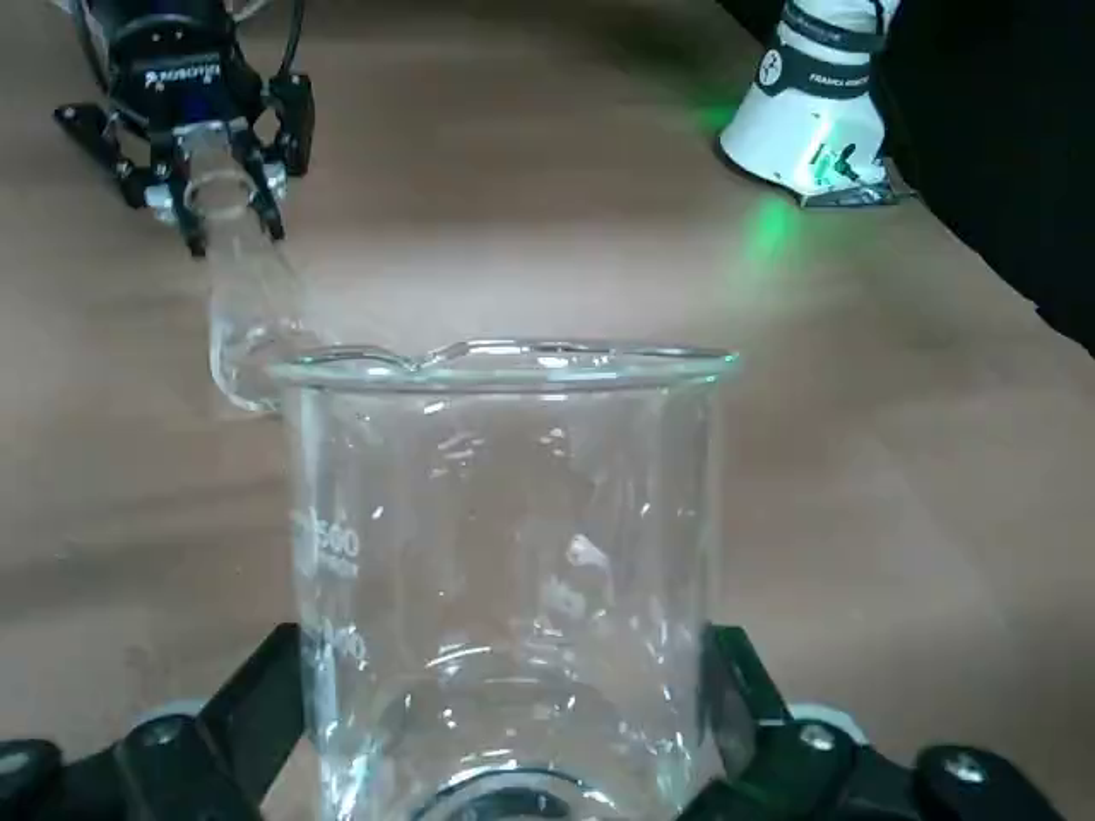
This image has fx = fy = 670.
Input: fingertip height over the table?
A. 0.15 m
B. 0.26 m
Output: B.
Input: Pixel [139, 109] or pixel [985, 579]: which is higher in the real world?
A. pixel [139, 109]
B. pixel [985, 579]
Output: A.
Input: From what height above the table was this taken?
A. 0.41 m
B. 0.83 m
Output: A.
